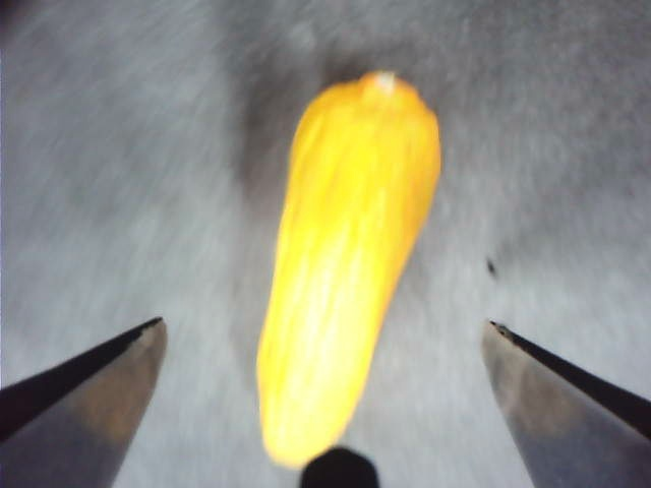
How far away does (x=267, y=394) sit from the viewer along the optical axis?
0.476 ft

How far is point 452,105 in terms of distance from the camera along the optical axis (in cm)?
14.6

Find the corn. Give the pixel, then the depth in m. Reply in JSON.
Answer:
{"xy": [346, 264], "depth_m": 0.124}

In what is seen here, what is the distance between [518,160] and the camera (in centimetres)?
14.6

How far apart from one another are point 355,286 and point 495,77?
0.253 ft

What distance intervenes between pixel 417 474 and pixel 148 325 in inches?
5.37

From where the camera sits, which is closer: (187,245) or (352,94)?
(352,94)

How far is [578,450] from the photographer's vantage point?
0.304ft

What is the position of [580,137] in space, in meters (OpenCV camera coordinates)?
(0.075, -0.032, 0.140)

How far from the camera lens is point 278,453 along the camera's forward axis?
5.89 inches

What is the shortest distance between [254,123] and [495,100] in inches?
3.17

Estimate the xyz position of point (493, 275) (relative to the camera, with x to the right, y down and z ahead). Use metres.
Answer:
(0.056, 0.011, 0.160)

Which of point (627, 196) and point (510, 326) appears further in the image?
point (510, 326)

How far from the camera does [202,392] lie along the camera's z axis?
0.685ft

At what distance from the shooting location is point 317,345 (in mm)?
131

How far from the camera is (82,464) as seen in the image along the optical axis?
90 millimetres

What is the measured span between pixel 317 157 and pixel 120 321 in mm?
138

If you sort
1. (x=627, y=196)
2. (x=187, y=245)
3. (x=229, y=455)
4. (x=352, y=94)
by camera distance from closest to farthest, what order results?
1. (x=352, y=94)
2. (x=627, y=196)
3. (x=187, y=245)
4. (x=229, y=455)
